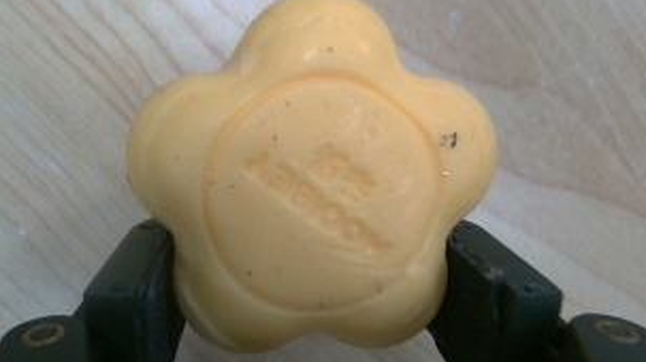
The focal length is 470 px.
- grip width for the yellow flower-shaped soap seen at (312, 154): 5.4 cm.
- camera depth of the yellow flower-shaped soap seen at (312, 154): 6.5 cm.
